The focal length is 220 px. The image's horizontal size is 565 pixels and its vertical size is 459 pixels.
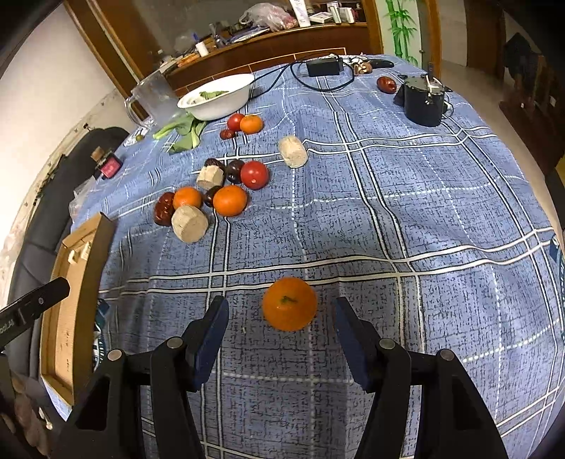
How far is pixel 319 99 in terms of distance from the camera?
268 mm

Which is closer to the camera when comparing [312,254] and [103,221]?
[312,254]

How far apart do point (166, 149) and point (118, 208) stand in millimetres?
142

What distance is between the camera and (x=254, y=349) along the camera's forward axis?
0.478ft

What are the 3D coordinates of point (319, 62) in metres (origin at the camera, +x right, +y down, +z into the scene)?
(0.082, -0.371, 0.324)

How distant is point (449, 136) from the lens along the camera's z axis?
0.18 metres

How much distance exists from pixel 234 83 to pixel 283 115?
7.60 inches

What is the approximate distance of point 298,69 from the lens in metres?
0.39

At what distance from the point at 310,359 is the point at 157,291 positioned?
0.534ft

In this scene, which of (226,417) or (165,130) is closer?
(226,417)

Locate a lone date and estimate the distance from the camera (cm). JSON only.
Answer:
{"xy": [387, 85], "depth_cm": 24.6}

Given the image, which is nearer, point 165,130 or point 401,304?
point 401,304

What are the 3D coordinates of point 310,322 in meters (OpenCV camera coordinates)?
(0.022, 0.055, 0.144)

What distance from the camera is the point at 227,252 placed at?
194mm

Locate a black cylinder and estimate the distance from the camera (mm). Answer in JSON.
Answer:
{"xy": [424, 102], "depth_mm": 177}

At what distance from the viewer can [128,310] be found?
0.20 m

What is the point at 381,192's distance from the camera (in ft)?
0.59

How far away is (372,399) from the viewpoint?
0.10 m

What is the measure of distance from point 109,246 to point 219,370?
26.9cm
